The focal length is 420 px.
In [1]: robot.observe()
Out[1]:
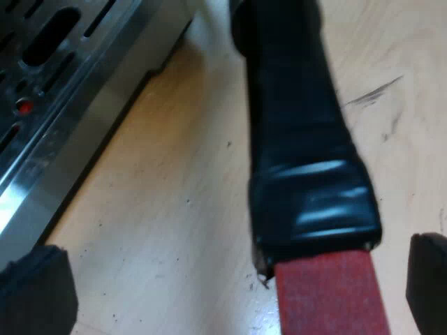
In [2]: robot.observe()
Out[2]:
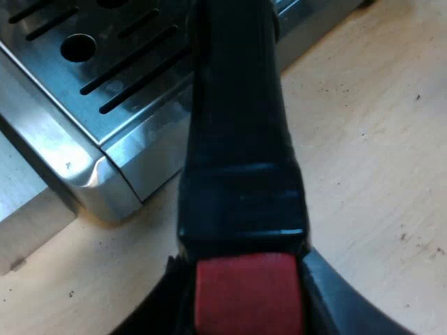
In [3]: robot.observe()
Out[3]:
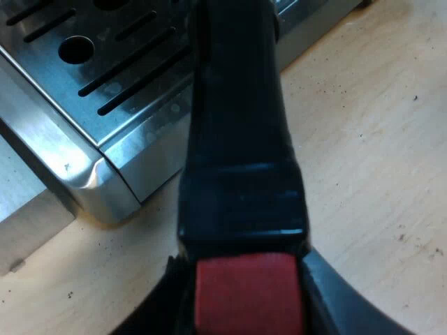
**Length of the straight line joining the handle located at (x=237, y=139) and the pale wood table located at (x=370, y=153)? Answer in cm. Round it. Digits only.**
21

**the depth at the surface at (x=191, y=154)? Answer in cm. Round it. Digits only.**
9

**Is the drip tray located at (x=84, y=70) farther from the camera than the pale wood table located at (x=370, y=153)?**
no

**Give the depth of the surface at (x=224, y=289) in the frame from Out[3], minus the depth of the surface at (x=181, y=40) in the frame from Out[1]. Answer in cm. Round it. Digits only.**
-28

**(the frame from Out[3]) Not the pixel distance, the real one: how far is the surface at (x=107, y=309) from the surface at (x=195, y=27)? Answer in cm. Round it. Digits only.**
17

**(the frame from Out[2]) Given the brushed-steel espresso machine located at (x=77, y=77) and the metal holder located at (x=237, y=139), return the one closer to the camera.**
metal holder

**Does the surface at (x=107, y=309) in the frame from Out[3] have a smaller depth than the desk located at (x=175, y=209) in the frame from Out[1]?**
yes

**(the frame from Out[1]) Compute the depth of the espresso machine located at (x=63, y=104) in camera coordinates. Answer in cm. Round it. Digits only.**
26

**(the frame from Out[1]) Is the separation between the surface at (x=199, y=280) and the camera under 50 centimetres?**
yes

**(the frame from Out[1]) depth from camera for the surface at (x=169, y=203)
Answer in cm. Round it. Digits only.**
29

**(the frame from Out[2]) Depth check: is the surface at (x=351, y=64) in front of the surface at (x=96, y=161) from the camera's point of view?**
no

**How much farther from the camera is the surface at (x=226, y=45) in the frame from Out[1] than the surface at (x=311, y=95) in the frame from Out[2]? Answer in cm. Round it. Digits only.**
6

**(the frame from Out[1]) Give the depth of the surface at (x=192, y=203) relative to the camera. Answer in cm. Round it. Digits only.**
29

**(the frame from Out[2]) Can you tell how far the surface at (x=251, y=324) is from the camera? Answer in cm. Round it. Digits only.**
8

